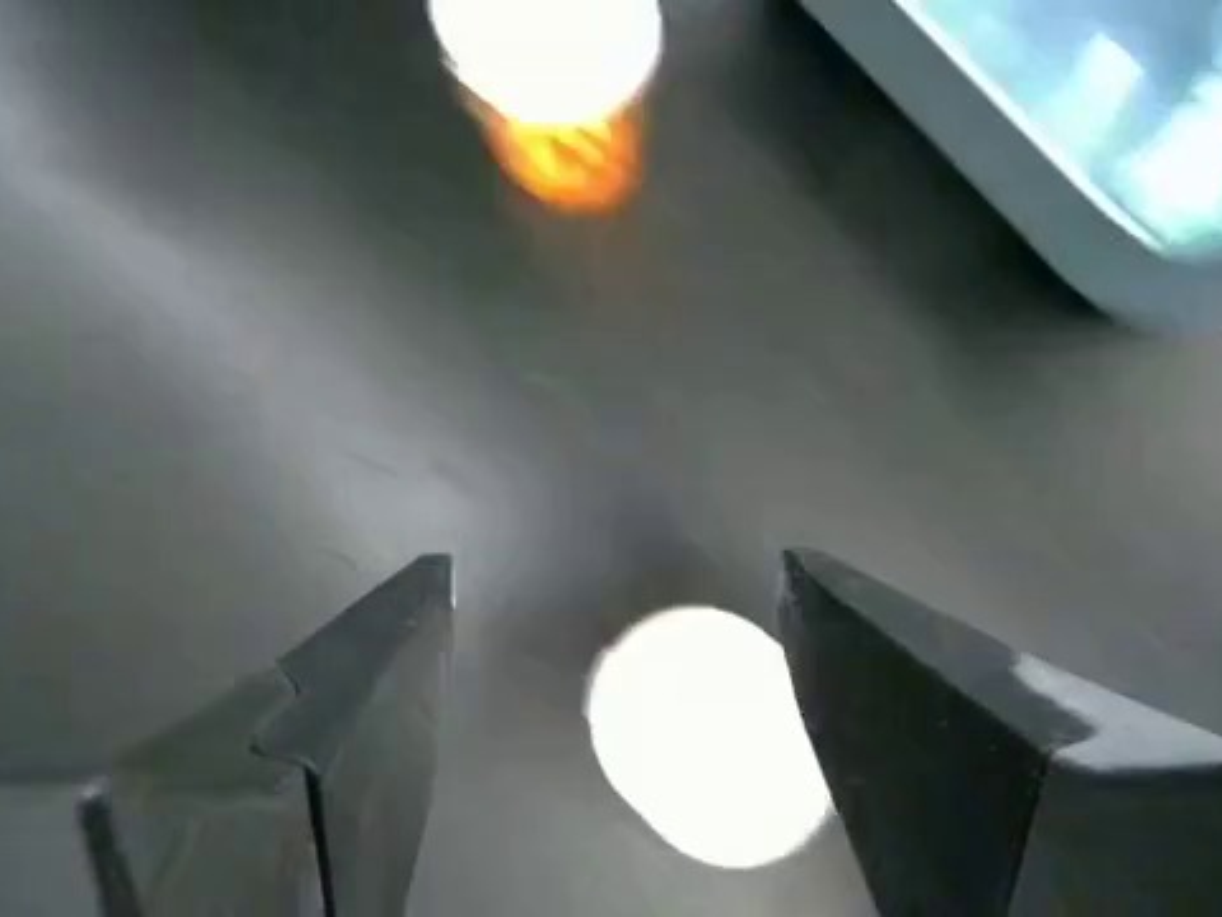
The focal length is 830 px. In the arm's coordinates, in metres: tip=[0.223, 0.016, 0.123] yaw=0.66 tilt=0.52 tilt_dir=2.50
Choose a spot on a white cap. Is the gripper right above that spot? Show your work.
White cap: at (551, 59)
Where the gripper would land: (662, 584)
Error right in the picture ≈ -0.023 m
Error up in the picture ≈ 0.124 m
Picture right, in the arm's axes = (cos(yaw), sin(yaw)) = (cos(0.66), sin(0.66)) = (0.790, 0.613)
Picture up, in the arm's axes = (-sin(yaw), cos(yaw)) = (-0.613, 0.790)
Move = error right × picture right + error up × picture up = -0.023 × (0.790, 0.613) + 0.124 × (-0.613, 0.790) = (-0.094, 0.084) m
Target = tip + move = (0.223, 0.016) + (-0.094, 0.084) = (0.129, 0.100) m
Length of the move = √((-0.094)² + 0.084²) = 0.126 m
Lined up (within 0.02 m)? 0.126 ≥ 0.02, so no
